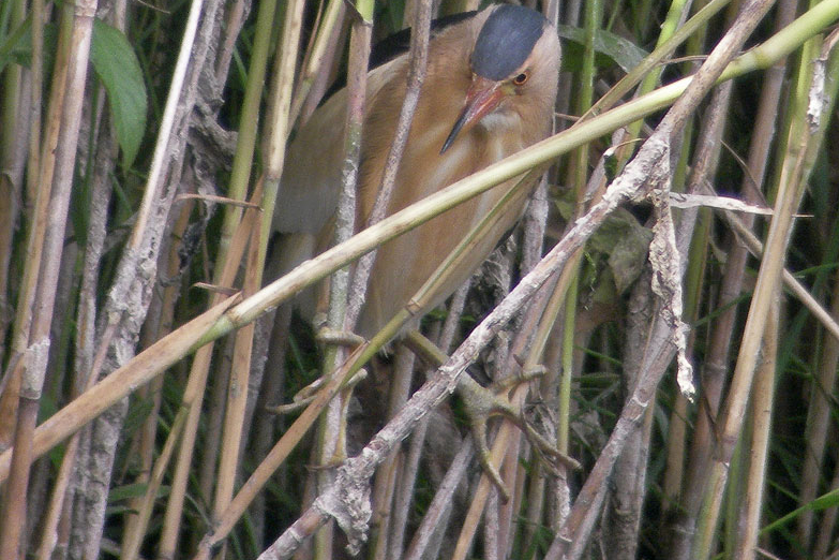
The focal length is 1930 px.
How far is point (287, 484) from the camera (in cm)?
109.4
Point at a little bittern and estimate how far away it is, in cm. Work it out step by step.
Location: (438, 151)
Opposite edges: (370, 336), (494, 5)
Apparent span = √((494 - 370)² + (336 - 5)²) = 353 px
Physical span ≈ 19.7 cm
Distance from the camera = focal length × physical span / apparent span = 1930 × 19.7 / 353 = 107.7 cm
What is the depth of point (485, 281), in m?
1.053
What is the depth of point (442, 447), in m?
1.092
